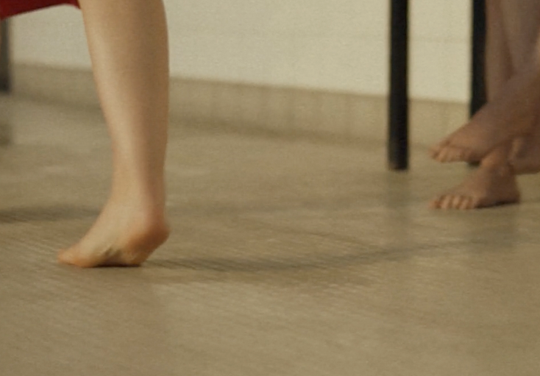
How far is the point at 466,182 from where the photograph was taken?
2.95m

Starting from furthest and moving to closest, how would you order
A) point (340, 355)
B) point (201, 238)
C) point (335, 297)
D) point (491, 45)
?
point (491, 45) → point (201, 238) → point (335, 297) → point (340, 355)

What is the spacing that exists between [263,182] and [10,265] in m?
1.16

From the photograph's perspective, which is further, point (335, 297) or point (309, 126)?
point (309, 126)

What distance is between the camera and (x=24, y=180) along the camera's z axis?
3.31 m

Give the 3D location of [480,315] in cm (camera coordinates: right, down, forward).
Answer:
(27, 16, 189)

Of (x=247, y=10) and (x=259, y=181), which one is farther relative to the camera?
(x=247, y=10)

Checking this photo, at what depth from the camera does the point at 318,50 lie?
4682mm

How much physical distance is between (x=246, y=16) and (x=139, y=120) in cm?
289

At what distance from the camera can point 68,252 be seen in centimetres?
224

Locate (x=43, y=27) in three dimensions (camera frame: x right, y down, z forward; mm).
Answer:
(-931, -659, 6257)

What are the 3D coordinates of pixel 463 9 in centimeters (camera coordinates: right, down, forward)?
(53, -49, 411)

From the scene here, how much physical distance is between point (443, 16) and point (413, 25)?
0.13 m

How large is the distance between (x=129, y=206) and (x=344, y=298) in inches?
14.2

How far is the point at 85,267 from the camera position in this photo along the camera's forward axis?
223 centimetres

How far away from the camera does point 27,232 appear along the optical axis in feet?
8.38

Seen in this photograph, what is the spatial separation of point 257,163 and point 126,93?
1540 mm

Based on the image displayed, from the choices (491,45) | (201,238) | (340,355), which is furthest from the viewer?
(491,45)

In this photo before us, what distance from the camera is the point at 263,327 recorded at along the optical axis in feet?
5.99

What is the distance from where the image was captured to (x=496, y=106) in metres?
2.57

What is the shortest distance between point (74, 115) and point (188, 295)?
330cm

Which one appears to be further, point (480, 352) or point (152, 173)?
point (152, 173)

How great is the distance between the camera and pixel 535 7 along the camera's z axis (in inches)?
111
